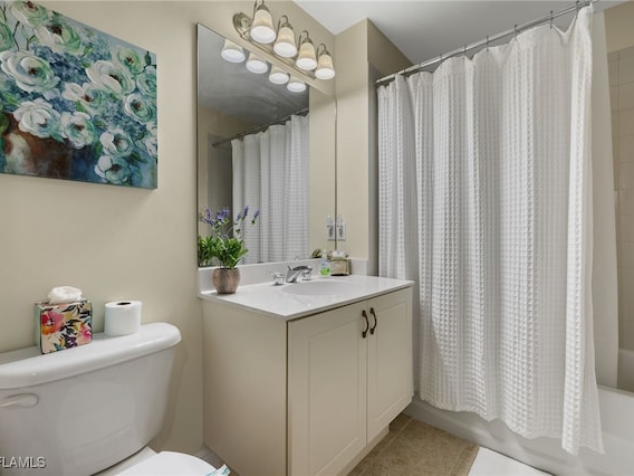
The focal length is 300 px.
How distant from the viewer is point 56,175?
1019 mm

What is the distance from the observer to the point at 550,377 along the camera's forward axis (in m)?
1.35

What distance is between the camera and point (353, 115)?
2.02m

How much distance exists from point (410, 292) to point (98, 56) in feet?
5.62

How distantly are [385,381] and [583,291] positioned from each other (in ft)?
3.10

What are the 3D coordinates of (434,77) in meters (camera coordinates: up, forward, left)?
(0.92, 1.72, -0.68)

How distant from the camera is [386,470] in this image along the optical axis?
58.6 inches

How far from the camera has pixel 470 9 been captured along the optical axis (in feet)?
5.90

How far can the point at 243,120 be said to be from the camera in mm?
1601

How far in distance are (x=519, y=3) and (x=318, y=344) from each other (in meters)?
2.21

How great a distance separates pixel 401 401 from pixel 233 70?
6.36 feet

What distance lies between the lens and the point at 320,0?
1.79m

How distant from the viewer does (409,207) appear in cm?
186

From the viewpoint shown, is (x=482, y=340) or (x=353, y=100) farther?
(x=353, y=100)

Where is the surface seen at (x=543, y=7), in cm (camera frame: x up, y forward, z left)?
(137, 177, -135)

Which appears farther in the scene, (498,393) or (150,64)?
(498,393)

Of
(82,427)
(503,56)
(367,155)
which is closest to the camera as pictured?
(82,427)

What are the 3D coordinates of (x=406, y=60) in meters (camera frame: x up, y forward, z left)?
(1.38, 2.35, -0.71)

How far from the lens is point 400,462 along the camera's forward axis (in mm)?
1545

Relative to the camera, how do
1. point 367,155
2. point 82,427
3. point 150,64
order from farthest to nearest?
point 367,155 > point 150,64 > point 82,427

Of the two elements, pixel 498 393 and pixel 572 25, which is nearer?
pixel 572 25

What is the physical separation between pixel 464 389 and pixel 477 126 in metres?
1.40

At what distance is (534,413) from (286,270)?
1397 mm
